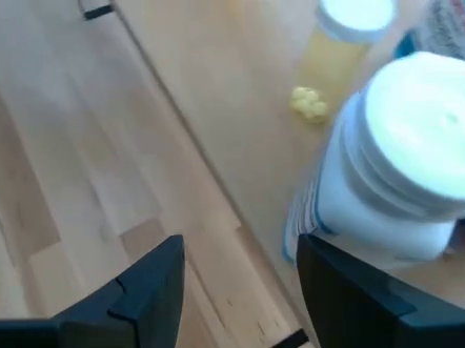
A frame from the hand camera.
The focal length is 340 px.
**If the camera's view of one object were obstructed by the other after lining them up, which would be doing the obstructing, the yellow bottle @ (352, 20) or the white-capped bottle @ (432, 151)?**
The white-capped bottle.

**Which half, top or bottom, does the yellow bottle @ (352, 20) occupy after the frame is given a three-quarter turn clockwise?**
Top.

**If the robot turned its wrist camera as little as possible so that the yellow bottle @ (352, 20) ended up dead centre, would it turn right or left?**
Right.

